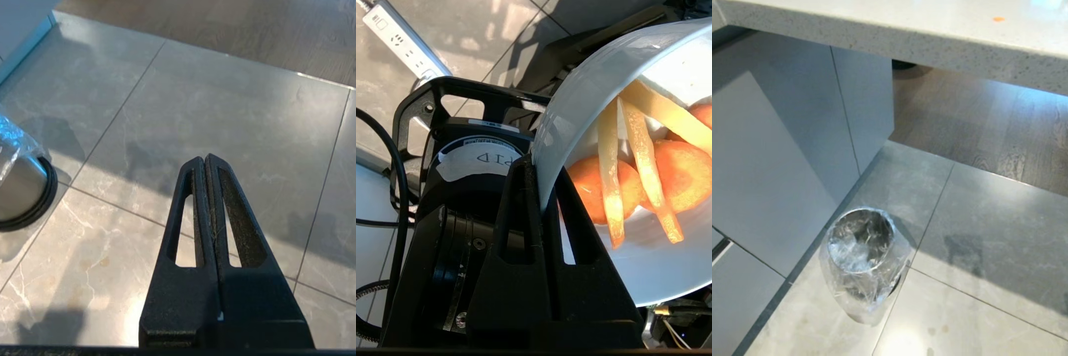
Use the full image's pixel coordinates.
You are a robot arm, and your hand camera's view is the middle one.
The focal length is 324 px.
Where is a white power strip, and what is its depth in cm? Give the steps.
Pixel: (403, 40)
Opposite edges: (395, 54), (417, 34)
Size in the image = sqrt((417 - 395)^2 + (54 - 34)^2) = 30 px
Real size ≈ 6.6 cm
Distance = focal length * real size / size in the image = 324 * 6.6 / 30 = 71.3 cm
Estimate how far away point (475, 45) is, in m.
0.711
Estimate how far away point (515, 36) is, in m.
0.690
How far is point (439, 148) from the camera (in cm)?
25.1
